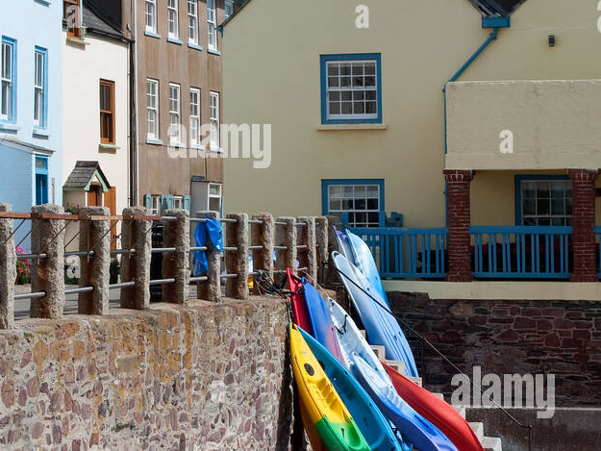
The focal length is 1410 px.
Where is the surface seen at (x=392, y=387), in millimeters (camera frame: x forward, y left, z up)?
(18662, -1202, -2111)

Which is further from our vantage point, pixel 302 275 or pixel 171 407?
pixel 302 275

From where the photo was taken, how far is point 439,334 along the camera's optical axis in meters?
23.6

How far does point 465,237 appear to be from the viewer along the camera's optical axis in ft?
77.6

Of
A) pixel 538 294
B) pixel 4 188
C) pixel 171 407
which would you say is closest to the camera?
pixel 171 407

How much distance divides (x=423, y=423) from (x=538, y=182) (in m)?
8.35

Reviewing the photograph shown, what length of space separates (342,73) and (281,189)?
2.49 m

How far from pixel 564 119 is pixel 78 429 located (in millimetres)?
14802

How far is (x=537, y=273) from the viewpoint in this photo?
2356 centimetres

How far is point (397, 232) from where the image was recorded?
24272 millimetres

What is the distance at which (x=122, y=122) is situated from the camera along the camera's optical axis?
36332mm

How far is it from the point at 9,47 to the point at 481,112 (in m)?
11.1

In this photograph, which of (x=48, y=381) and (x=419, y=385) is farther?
(x=419, y=385)

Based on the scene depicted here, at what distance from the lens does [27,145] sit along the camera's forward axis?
29775 millimetres

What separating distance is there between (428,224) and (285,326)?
8624 millimetres

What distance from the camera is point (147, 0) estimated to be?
124 ft

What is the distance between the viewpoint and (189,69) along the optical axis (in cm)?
4075

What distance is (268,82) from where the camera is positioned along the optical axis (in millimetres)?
26884

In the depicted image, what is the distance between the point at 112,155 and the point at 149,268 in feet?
76.1

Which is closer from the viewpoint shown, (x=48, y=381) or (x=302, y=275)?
(x=48, y=381)

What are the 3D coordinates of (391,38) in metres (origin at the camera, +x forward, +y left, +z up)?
(26.21, -1.69, 3.45)

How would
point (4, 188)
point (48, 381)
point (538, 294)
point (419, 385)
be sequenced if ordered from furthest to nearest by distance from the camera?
1. point (4, 188)
2. point (538, 294)
3. point (419, 385)
4. point (48, 381)

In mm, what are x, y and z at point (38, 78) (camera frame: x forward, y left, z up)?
(31466, 5878, 3307)
